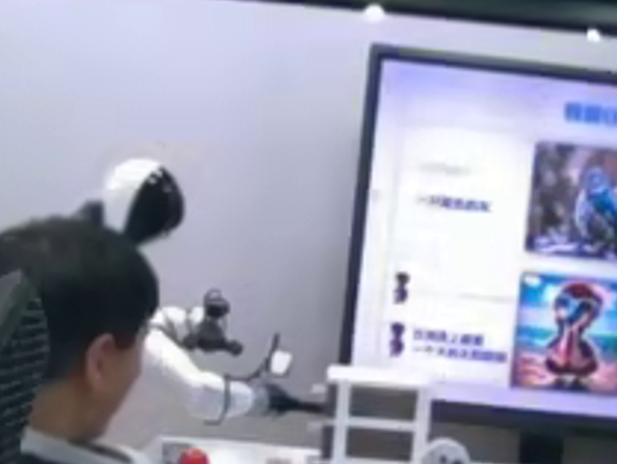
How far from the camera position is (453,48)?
3.193 meters

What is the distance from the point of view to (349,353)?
9.976ft

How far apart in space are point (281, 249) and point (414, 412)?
1.267 m

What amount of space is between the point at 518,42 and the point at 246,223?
108.1 centimetres

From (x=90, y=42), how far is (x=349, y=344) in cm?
139.1

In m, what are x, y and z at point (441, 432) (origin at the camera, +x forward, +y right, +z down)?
(3.074, 0.438, 0.658)

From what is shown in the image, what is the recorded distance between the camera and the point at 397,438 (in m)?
2.124

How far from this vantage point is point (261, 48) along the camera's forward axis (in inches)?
133.99

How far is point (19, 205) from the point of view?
133.39 inches

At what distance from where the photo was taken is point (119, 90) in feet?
11.183

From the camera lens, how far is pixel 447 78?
309.0 cm

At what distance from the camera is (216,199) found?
10.958ft

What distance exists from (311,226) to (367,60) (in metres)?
0.599

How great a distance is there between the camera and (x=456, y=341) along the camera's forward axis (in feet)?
9.911

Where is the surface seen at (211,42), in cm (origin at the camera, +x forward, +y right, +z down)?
(341.6, -32.9, -63.8)

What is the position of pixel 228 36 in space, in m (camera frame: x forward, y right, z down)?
(3.417, -0.268, -0.659)
